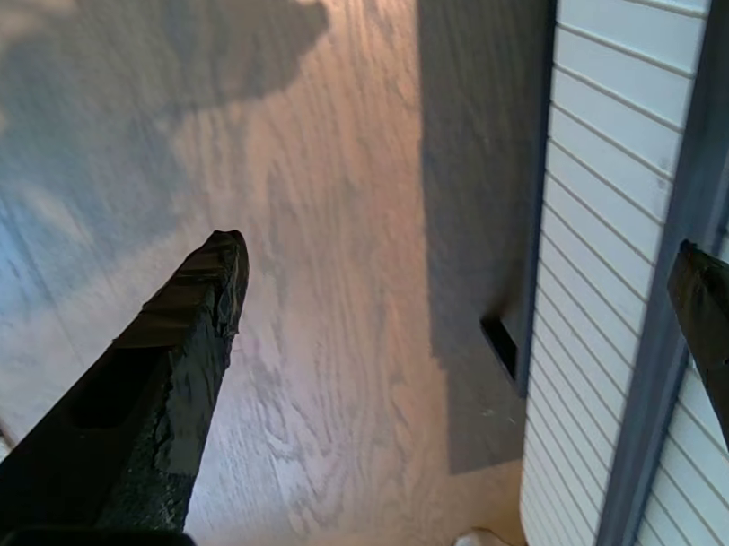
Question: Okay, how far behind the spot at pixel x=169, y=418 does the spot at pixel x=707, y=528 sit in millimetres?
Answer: 154 millimetres

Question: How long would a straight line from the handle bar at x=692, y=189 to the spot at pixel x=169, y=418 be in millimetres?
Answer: 194 millimetres

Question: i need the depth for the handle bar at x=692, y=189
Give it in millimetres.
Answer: 202 millimetres

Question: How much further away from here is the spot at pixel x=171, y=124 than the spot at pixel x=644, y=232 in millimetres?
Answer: 159 millimetres

